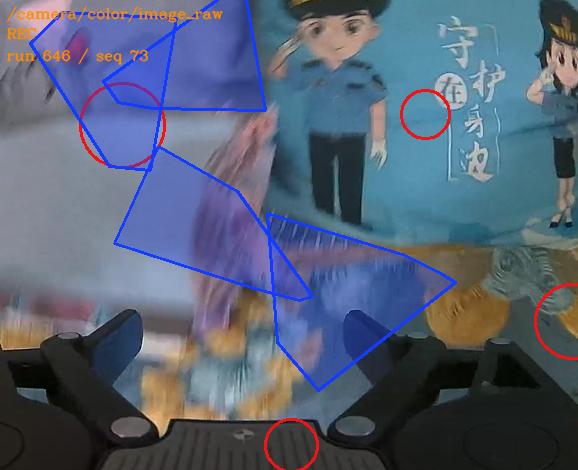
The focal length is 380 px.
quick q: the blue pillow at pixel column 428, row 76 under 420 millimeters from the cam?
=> yes
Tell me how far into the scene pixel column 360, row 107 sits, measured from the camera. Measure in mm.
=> 315
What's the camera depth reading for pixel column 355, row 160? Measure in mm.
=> 329
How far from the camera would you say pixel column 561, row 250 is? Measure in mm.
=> 338
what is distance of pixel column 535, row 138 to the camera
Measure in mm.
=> 308
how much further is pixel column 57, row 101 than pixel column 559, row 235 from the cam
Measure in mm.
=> 103
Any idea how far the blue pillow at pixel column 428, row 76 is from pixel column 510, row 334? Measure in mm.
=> 235
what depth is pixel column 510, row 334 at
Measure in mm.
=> 284
